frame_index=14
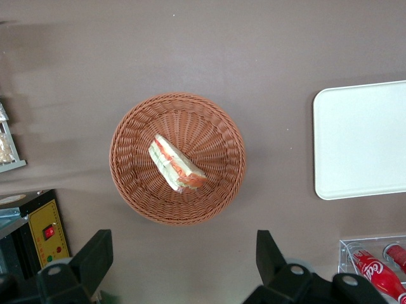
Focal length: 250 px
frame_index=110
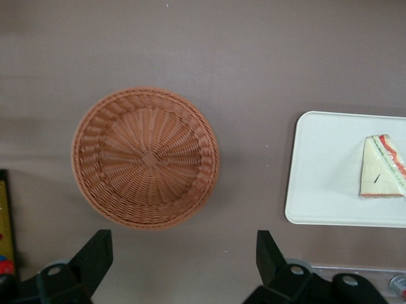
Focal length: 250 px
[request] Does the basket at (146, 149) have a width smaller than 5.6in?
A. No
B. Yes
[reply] A
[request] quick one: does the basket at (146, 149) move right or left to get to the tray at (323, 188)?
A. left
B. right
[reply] B
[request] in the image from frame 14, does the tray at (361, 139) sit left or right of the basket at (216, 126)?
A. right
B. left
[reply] A
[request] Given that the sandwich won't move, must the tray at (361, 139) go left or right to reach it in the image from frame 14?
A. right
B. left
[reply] B
